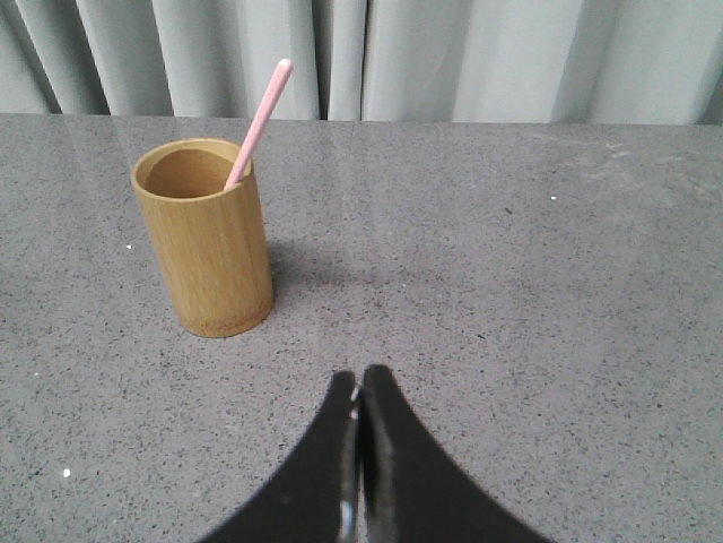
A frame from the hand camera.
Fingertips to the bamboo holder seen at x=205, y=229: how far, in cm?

26.4 centimeters.

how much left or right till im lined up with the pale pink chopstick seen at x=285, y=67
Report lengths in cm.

Left by 4.3 centimeters.

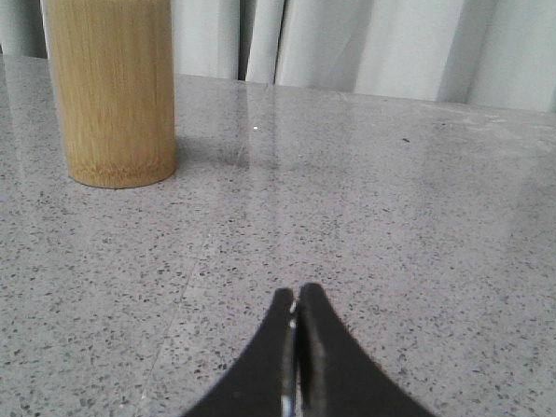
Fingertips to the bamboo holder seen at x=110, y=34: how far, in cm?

23.7 centimeters.

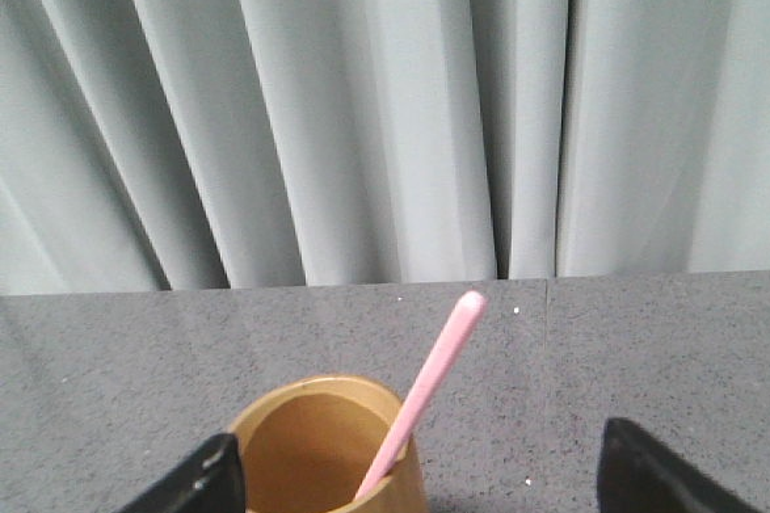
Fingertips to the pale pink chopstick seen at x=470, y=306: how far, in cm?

6.7 centimeters.

